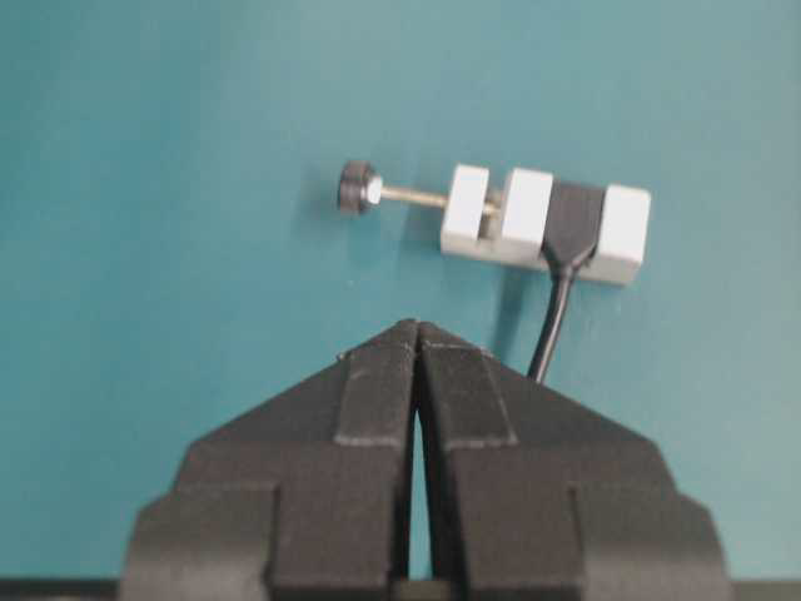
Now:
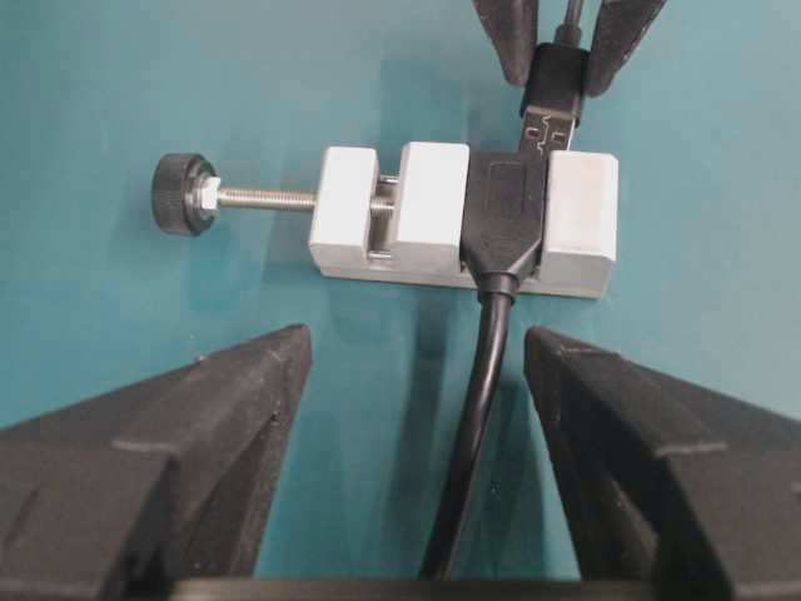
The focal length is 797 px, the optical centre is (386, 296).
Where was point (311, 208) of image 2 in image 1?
[442, 207]
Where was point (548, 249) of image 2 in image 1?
[599, 251]
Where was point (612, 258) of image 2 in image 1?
[640, 260]
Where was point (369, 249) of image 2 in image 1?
[477, 239]
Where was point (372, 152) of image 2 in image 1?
[486, 171]
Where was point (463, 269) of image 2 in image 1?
[539, 258]
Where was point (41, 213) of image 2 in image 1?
[245, 187]
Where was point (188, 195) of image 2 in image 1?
[363, 190]
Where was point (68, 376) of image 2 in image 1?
[266, 302]
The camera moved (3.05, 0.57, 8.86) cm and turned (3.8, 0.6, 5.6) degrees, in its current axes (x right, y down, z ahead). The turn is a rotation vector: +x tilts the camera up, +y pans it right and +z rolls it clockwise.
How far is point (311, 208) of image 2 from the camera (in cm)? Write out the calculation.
Match in image 1: (442, 207)
Lens distortion: small
With the camera's turn undone = (442, 207) rotated by (-3.8, -0.6, -5.6) degrees = (427, 256)
Shift in x = 427 - 311 = 116 px
Pixels from centre = 427 - 386 = 41 px
Depth = (focal length * move right - pixels from centre * move ahead) / shift = (797 * 3.05 - 41 * 8.86) / 116 = (2430.85 - 363.26) / 116 = 2067.59 / 116 = 17.8 cm
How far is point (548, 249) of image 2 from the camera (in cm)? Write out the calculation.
Match in image 1: (599, 251)
Lens distortion: small
With the camera's turn undone = (599, 251) rotated by (-3.8, -0.6, -5.6) degrees = (587, 284)
Shift in x = 587 - 548 = 39 px
Pixels from centre = 587 - 386 = 201 px
Depth = (focal length * move right - pixels from centre * move ahead) / shift = (797 * 3.05 - 201 * 8.86) / 39 = (2430.85 - 1780.86) / 39 = 649.99 / 39 = 16.7 cm
